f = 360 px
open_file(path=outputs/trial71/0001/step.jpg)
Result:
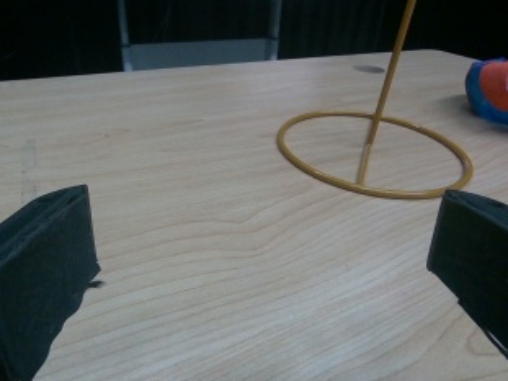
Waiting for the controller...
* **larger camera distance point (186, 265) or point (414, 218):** Point (414, 218).
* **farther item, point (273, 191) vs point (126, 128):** Point (126, 128).
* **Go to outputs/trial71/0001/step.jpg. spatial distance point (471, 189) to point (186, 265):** 8.7in.
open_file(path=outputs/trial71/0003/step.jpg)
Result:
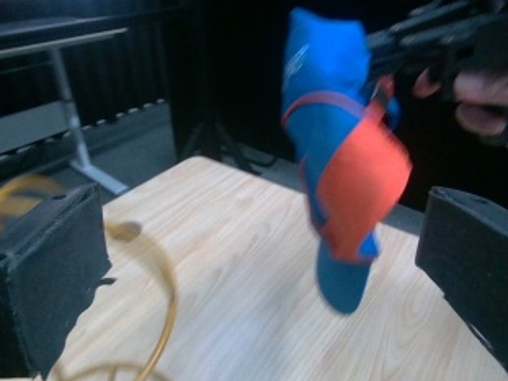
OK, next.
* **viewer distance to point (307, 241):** 20.6in.
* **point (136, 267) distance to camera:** 18.5in.
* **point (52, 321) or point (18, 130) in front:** Point (52, 321).
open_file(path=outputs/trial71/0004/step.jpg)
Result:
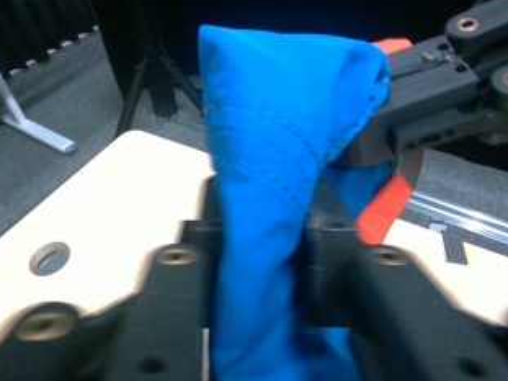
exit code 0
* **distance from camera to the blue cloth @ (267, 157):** 3.8in.
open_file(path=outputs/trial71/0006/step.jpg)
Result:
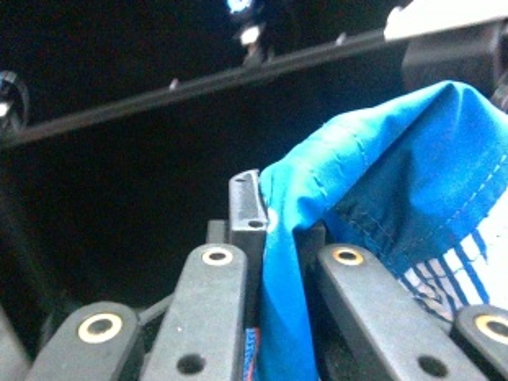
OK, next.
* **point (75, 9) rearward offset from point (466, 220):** 31.0in.
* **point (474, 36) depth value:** 7.8in.
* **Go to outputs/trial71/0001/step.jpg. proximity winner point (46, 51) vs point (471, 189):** Point (471, 189).
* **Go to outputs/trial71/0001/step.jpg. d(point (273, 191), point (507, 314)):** 7.2in.
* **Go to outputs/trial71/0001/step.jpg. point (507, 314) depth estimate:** 2.9in.
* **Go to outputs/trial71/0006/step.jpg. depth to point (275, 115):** 38.5in.
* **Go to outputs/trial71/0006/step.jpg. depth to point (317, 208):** 3.3in.
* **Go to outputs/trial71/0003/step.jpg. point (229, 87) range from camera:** 67.3in.
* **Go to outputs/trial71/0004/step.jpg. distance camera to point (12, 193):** 52.4in.
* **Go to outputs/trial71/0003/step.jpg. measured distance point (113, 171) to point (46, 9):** 36.7in.
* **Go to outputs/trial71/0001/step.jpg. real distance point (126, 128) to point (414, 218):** 10.0in.
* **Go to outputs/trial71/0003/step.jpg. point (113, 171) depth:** 74.4in.
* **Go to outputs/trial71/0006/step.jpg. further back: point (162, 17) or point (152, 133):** Point (152, 133).
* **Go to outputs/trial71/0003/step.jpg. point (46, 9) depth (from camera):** 71.2in.
